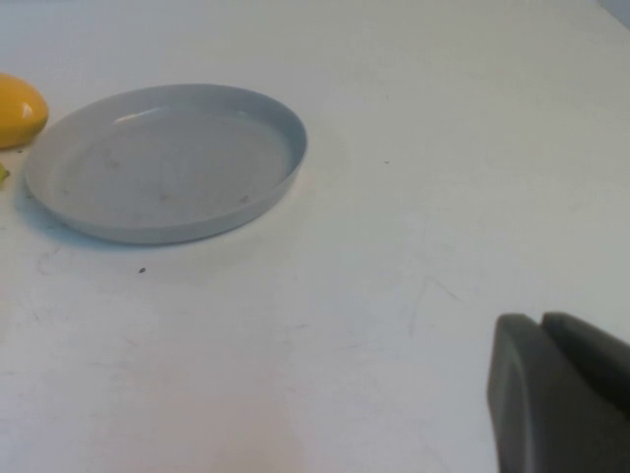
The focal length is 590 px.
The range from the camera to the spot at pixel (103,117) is 465 mm.
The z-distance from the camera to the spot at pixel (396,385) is 282 mm.
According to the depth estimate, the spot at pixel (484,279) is 339 mm from the camera.
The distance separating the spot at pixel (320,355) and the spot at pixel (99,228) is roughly 157 mm.
